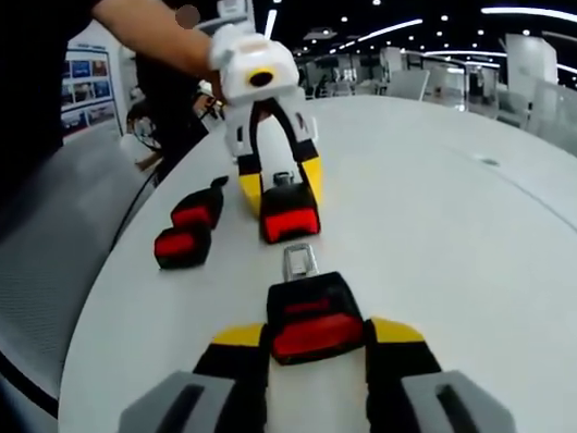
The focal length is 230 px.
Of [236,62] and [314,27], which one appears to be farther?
[314,27]

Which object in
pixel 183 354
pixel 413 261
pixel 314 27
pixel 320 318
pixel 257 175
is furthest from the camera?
pixel 314 27

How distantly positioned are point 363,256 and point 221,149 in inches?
20.74

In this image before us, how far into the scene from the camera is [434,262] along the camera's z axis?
0.512 feet

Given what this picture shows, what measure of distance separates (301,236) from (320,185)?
0.200 ft

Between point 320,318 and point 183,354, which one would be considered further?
point 183,354

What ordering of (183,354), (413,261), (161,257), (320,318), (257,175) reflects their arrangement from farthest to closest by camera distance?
(257,175), (161,257), (413,261), (183,354), (320,318)

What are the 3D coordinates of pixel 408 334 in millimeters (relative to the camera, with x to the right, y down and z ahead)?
(52, 52, 81)

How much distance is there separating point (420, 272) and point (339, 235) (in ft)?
0.27

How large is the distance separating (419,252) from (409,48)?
22.697 ft

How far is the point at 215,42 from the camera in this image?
0.18m

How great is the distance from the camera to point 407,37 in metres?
4.11

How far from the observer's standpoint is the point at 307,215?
0.660 ft

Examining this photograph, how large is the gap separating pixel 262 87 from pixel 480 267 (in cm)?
24.8

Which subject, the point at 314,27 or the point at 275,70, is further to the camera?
the point at 314,27

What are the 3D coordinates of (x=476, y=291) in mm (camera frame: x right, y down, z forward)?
(138, 55, 121)

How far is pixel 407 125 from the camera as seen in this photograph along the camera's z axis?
21.17 inches

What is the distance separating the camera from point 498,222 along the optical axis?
0.17 metres

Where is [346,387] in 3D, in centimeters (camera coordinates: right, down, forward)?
(2.9, 9.2, 9.6)

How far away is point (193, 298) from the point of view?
170 millimetres

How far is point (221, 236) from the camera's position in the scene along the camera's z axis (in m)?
0.24

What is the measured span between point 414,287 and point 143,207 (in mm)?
423

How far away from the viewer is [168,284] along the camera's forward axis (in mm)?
187
